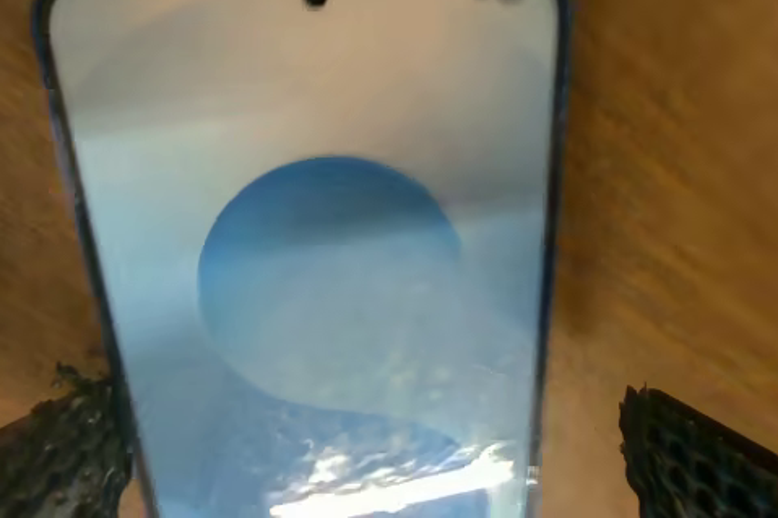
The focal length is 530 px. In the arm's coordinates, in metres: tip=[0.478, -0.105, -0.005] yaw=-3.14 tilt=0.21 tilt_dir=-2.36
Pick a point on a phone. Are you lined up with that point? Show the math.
Phone: pixel (322, 259)
Spot straight below the gripper: (380, 405)
Offset right in the image ~ -0.010 m
Offset up in the image ~ 0.029 m
Image right, in the arm's axes = (cos(yaw), sin(yaw)) = (cos(-3.14), sin(-3.14)) = (-1.000, -0.002)
Image up, in the arm's axes = (-sin(yaw), cos(yaw)) = (0.002, -1.000)
Move = offset right * image right + offset up * image up = -0.010 * (-1.000, -0.002) + 0.029 * (0.002, -1.000) = (0.010, -0.029) m
Goal = tip + move = (0.478, -0.105) + (0.010, -0.029) = (0.488, -0.134) m
Distance to move = sqrt(0.010**2 + (-0.029)**2) = 0.031 m
Lined up (within 0.02 m)? 0.031 >= 0.02, so no
